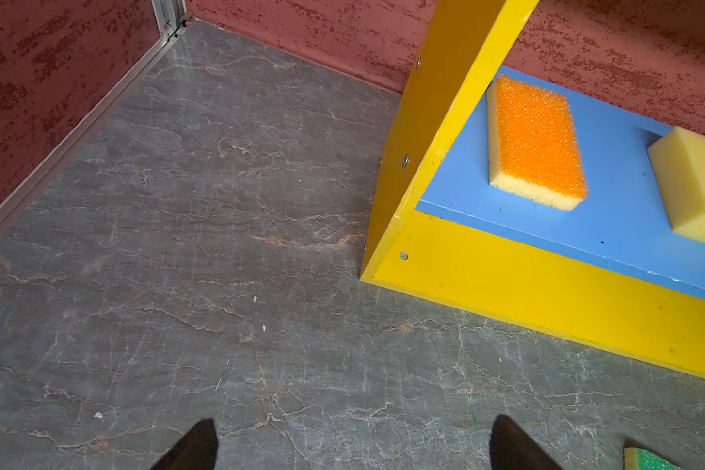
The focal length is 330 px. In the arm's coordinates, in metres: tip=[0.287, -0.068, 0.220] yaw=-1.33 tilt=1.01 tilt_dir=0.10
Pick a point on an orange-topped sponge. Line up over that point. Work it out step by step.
Orange-topped sponge: pixel (536, 165)
Where the gripper would land: (295, 450)
Gap right in the picture ~ 0.156 m
Gap up in the picture ~ 0.173 m
Picture right, in the arm's axes = (cos(yaw), sin(yaw)) = (cos(-1.33), sin(-1.33)) = (0.238, -0.971)
Picture up, in the arm's axes = (-sin(yaw), cos(yaw)) = (0.971, 0.238)
Move = gap right * picture right + gap up * picture up = 0.156 * (0.238, -0.971) + 0.173 * (0.971, 0.238) = (0.205, -0.110) m
Target = tip + move = (0.287, -0.068) + (0.205, -0.110) = (0.492, -0.178) m
Length of the move = sqrt(0.205**2 + (-0.110)**2) = 0.233 m
Already lined up (within 0.02 m)? 0.233 >= 0.02, so no
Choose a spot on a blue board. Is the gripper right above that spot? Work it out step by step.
Blue board: pixel (616, 234)
Where the gripper would land: (295, 450)
Gap right in the picture ~ 0.235 m
Gap up in the picture ~ 0.138 m
Picture right, in the arm's axes = (cos(yaw), sin(yaw)) = (cos(-1.33), sin(-1.33)) = (0.238, -0.971)
Picture up, in the arm's axes = (-sin(yaw), cos(yaw)) = (0.971, 0.238)
Move = gap right * picture right + gap up * picture up = 0.235 * (0.238, -0.971) + 0.138 * (0.971, 0.238) = (0.190, -0.195) m
Target = tip + move = (0.287, -0.068) + (0.190, -0.195) = (0.477, -0.263) m
Length of the move = sqrt(0.190**2 + (-0.195)**2) = 0.272 m
Lined up (within 0.02 m)? 0.272 >= 0.02, so no
